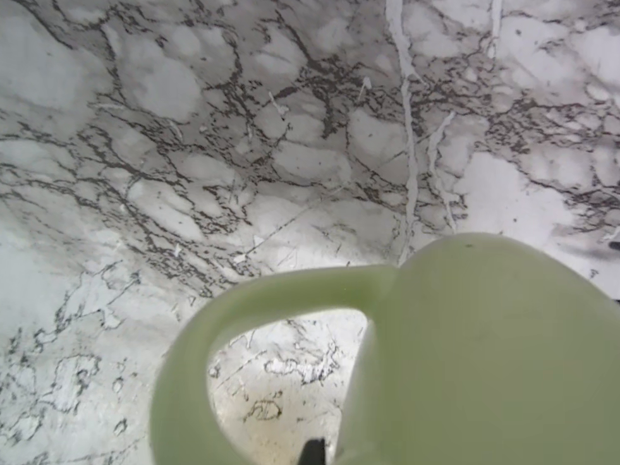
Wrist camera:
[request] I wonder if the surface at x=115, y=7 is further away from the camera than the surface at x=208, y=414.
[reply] Yes
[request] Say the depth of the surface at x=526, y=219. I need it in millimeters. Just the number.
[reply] 198
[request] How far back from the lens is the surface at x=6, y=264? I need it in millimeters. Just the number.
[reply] 164
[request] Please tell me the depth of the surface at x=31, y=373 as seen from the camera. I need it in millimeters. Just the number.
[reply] 171
